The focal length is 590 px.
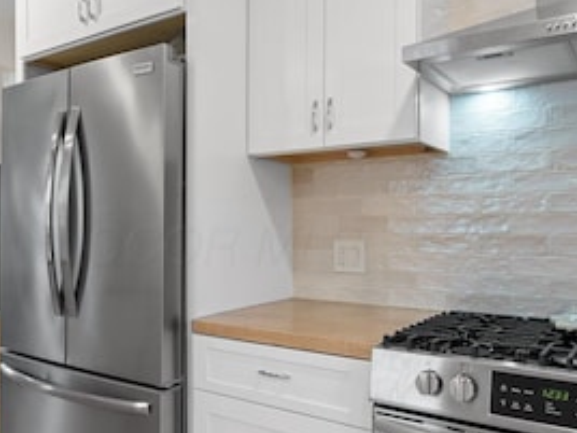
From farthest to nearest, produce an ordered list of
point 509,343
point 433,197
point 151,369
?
point 433,197 > point 151,369 > point 509,343

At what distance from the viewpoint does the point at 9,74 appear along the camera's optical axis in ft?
12.7

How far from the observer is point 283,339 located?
1680mm

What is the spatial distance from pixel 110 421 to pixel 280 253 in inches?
35.5

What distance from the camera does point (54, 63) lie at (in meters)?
2.51

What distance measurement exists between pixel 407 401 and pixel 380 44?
1.07 metres

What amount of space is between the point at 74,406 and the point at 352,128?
1329 mm

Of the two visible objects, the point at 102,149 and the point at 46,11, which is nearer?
the point at 102,149

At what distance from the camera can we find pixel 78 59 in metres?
2.50

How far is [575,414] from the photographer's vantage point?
1.24m

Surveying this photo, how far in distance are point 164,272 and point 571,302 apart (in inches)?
49.0

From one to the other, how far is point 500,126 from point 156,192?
113 cm

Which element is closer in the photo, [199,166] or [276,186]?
[199,166]

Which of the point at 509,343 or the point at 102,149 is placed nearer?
the point at 509,343

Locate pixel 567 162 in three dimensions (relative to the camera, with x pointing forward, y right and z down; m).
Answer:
(1.91, 0.83, -0.16)

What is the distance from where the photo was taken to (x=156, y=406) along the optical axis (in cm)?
179

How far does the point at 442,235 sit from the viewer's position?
82.9 inches

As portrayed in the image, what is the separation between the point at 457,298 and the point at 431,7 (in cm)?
95

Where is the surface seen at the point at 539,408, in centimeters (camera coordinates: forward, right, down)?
(127, 51, 40)

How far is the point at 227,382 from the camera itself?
5.90 ft

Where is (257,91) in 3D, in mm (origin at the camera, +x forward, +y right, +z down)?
(2112, -122, -439)

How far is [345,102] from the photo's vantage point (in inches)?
76.4

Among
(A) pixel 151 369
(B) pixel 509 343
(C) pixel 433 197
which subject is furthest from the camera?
(C) pixel 433 197
